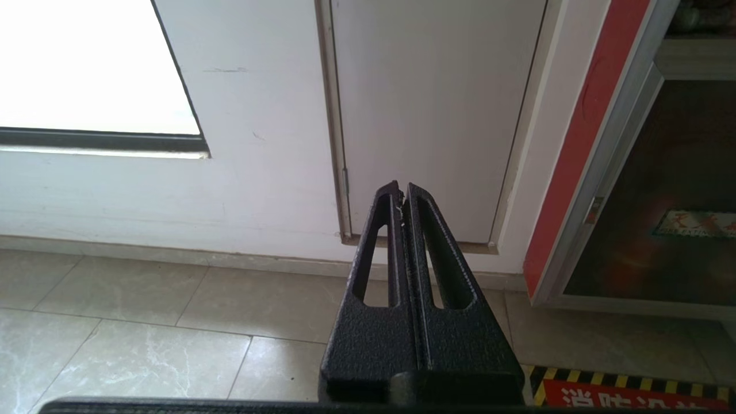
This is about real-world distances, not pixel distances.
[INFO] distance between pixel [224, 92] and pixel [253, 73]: 113 millimeters
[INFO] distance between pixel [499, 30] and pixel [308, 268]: 1058 millimeters
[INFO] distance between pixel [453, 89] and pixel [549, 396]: 960 millimeters
